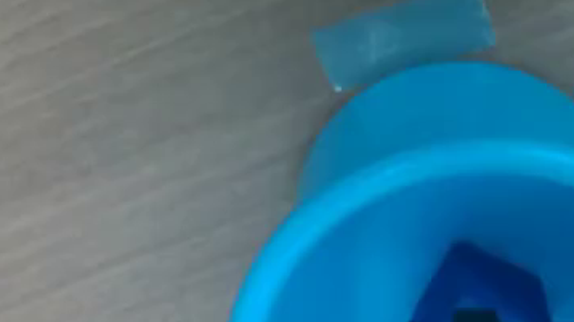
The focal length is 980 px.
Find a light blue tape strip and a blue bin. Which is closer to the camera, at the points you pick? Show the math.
Light blue tape strip: at (441, 24), depth ≈ 24.6 cm
Blue bin: at (464, 151), depth ≈ 17.8 cm
Depths: 17.8 < 24.6
Closer: blue bin
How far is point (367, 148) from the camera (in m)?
0.199
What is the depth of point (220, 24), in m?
0.246
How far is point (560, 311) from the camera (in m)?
0.262
